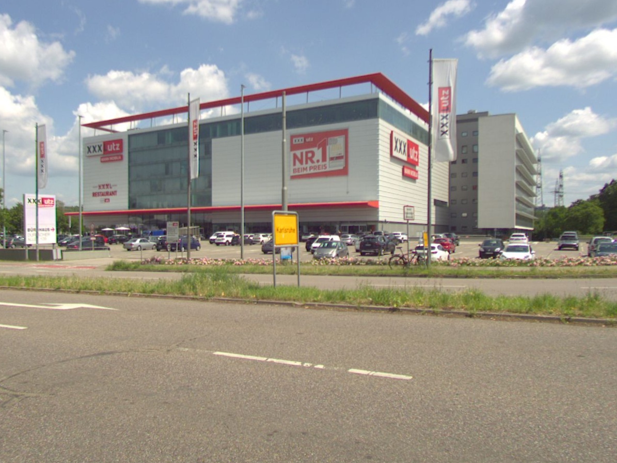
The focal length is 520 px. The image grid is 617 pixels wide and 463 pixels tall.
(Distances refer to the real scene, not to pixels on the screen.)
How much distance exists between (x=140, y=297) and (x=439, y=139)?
1987 cm

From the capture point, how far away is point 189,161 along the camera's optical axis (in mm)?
33816

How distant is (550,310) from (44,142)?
136ft

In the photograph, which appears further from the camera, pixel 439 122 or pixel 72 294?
pixel 439 122

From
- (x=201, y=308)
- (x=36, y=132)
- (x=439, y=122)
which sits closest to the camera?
(x=201, y=308)

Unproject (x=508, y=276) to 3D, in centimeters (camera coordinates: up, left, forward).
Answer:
(-167, -749, 2064)

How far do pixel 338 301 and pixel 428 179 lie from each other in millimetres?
18897

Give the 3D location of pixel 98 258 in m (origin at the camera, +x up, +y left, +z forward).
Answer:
(-2.39, 19.05, 44.76)

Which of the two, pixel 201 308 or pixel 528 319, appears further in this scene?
pixel 201 308

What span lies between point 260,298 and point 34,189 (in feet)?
124

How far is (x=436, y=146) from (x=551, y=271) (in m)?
8.88

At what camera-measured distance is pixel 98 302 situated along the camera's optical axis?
10268 mm

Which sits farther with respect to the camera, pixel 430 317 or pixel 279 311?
pixel 279 311

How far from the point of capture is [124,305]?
993 centimetres

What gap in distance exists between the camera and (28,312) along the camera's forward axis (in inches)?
360

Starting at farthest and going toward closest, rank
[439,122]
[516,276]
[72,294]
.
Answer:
[439,122], [516,276], [72,294]

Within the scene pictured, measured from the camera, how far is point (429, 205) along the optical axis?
88.5 feet

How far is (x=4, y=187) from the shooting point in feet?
177

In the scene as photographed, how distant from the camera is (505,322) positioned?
7715mm

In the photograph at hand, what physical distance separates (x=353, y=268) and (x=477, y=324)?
16.7m

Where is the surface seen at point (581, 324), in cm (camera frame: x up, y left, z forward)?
(-122, -364, 746)

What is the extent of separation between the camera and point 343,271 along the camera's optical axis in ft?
77.7

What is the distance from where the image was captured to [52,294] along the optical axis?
11.8m
